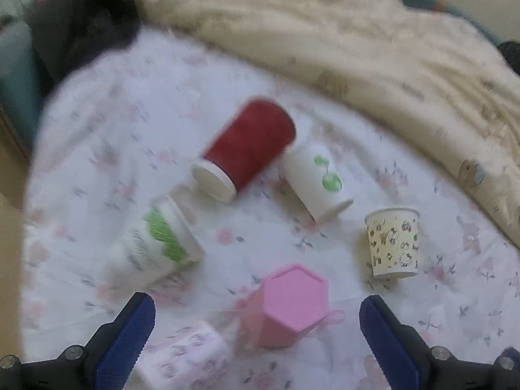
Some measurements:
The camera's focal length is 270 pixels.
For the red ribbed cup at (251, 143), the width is 69 millimeters.
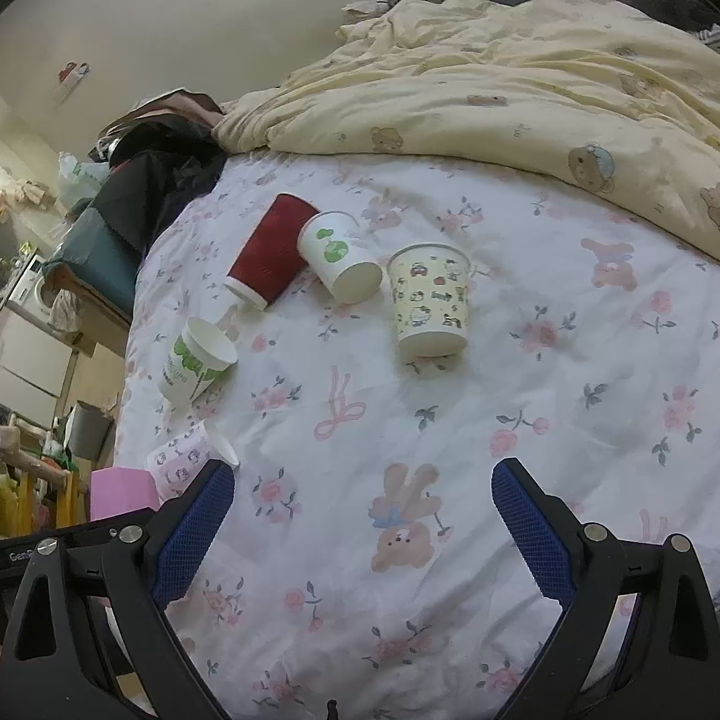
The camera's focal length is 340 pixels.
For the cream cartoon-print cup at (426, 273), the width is 57 millimeters.
